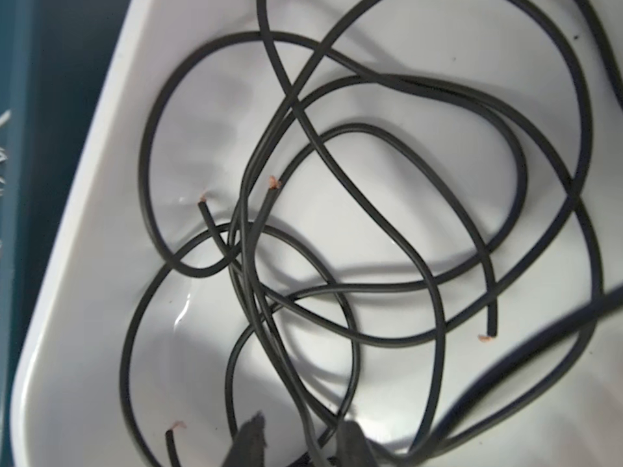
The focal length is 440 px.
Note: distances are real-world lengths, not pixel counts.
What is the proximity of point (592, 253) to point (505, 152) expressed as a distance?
0.038 meters

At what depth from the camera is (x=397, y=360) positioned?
0.535 ft

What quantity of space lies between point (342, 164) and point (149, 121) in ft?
0.223

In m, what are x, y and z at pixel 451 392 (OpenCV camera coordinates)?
(0.049, 0.052, 0.160)

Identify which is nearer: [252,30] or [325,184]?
[252,30]

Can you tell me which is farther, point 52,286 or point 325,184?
point 325,184

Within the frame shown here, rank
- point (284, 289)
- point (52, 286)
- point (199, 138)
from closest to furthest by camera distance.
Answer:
point (52, 286) → point (199, 138) → point (284, 289)

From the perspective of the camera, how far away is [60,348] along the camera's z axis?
13.4cm

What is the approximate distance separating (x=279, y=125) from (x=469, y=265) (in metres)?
0.079

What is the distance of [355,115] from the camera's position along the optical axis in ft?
0.499

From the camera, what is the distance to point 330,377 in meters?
0.171

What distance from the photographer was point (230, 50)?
135mm

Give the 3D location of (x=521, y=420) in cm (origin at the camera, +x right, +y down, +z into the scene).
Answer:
(7.0, 5.8, 15.4)

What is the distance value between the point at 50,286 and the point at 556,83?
0.160 metres

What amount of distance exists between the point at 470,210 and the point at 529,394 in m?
0.059

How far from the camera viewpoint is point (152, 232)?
5.49 inches

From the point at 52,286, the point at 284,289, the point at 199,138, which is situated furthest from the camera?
the point at 284,289

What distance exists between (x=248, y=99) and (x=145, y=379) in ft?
0.344

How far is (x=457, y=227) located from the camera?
0.493 ft

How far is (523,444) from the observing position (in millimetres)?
154

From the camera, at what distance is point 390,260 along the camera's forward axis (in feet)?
0.519

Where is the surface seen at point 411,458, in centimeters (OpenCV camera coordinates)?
(3.5, 7.5, 16.4)

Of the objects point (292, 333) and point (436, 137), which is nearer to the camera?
point (436, 137)
